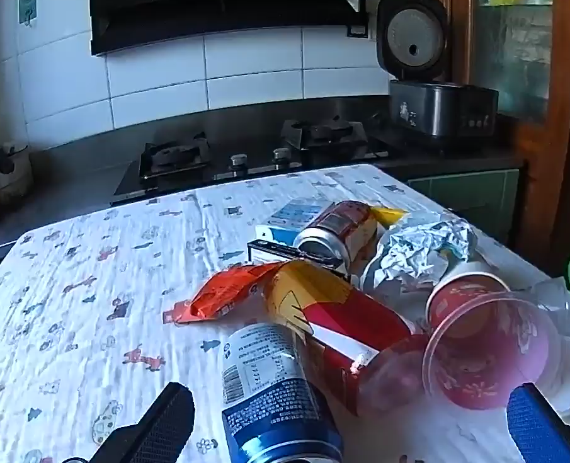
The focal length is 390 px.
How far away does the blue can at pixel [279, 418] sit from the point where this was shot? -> About 18.5 centimetres.
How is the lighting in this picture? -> The tabletop is fairly bright with a cool tint, while the stove area behind it is darker.
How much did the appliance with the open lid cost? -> The photo can't tell us that.
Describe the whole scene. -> A pile of cans, cups, wrappers and other packaging lies on a table with a printed white cloth. Behind it is a kitchen counter with a gas stove and a dark appliance with its lid open, against a white tiled wall. Parts of a gripper show at the bottom edge.
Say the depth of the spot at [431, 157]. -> About 95.9 centimetres.
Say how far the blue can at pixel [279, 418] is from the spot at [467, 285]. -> About 17.5 centimetres.
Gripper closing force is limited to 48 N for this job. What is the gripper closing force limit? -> 48 N
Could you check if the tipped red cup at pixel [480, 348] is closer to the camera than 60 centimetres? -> Yes.
